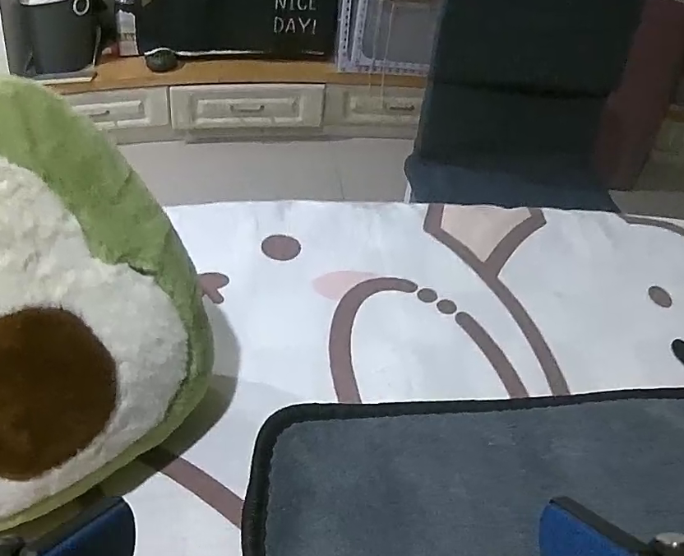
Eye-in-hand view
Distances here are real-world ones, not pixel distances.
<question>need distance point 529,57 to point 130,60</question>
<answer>Best guess: 4.5ft.</answer>
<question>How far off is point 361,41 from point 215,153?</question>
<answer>The distance is about 1.9ft.</answer>
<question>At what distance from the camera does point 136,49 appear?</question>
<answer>6.0ft, roughly.</answer>
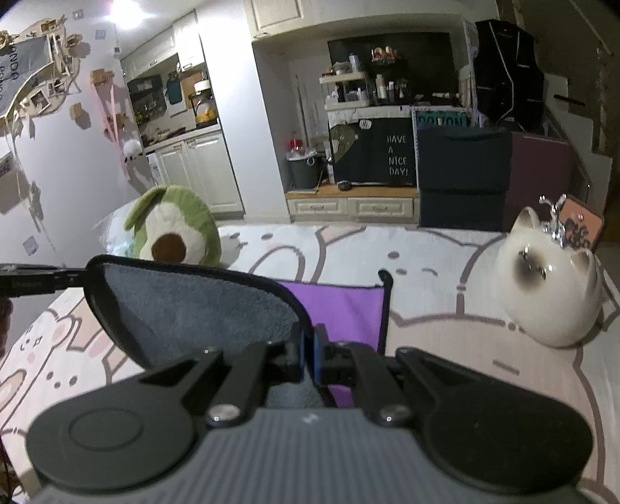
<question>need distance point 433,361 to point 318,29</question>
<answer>Best guess: 7.2ft.</answer>
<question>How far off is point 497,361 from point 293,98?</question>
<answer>The distance is about 8.2ft.</answer>
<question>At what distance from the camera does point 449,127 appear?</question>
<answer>2.9ft, roughly.</answer>
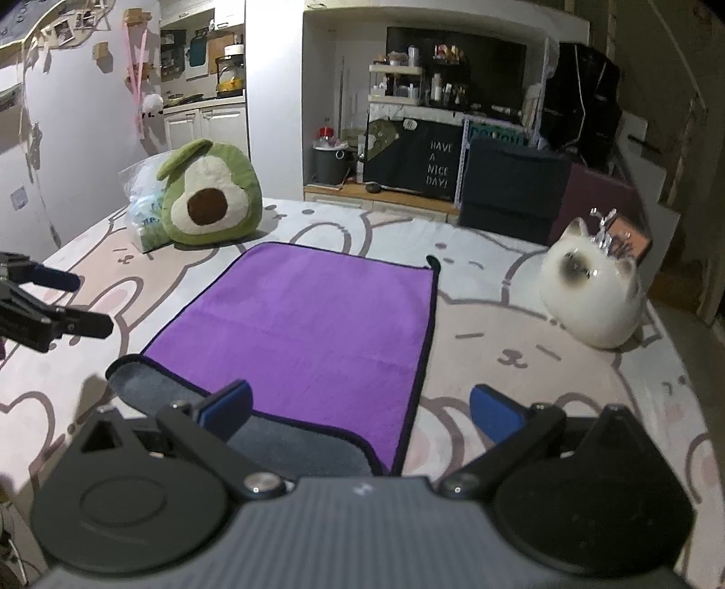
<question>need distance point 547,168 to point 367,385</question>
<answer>Best guess: 3.6ft.</answer>
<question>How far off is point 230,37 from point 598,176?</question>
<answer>The distance is about 9.4ft.</answer>
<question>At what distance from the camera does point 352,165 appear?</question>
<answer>7.4ft, roughly.</answer>
